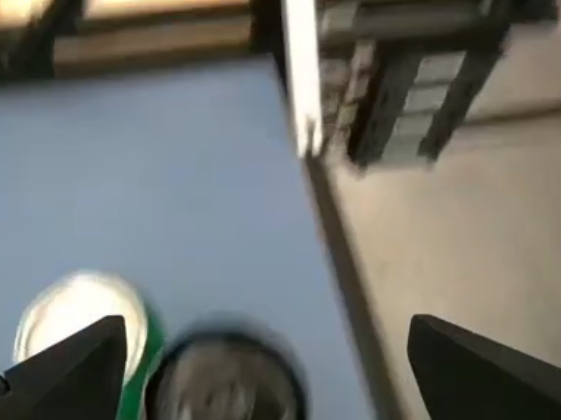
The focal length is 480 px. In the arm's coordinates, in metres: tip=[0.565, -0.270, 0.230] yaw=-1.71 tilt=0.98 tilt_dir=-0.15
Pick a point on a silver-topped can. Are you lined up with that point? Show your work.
Silver-topped can: at (223, 407)
Going straight down, the gripper lands at: (253, 411)
Offset right in the image: about -0.009 m
Offset up in the image: about 0.002 m
Image right, in the arm's axes = (cos(yaw), sin(yaw)) = (cos(-1.71), sin(-1.71)) = (-0.139, -0.990)
Image up, in the arm's axes = (-sin(yaw), cos(yaw)) = (0.990, -0.139)
Move = offset right * image right + offset up * image up = -0.009 * (-0.139, -0.990) + 0.002 * (0.990, -0.139) = (0.003, 0.009) m
Target = tip + move = (0.565, -0.270) + (0.003, 0.009) = (0.568, -0.261) m
Distance to move = sqrt(0.003^2 + 0.009^2) = 0.009 m
Lined up (within 0.02 m)? 0.009 < 0.02, so yes
